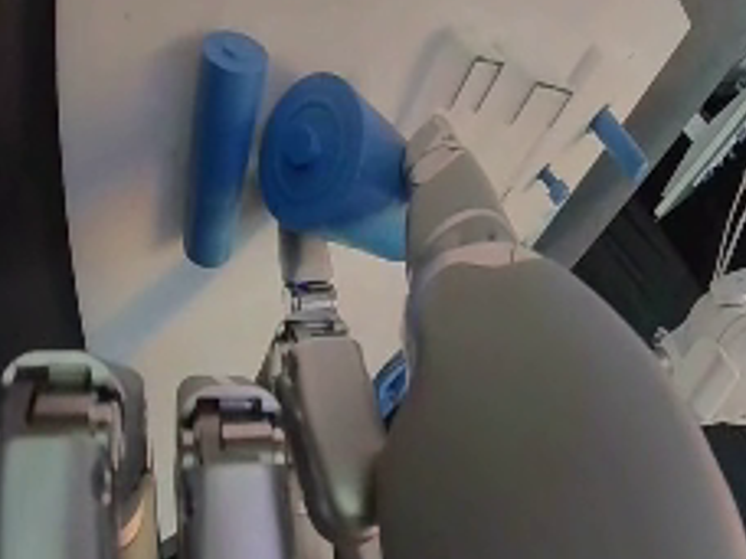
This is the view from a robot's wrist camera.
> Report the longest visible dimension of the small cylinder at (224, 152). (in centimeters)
That's around 4.9 cm.
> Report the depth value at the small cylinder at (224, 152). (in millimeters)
Maybe 90 mm.
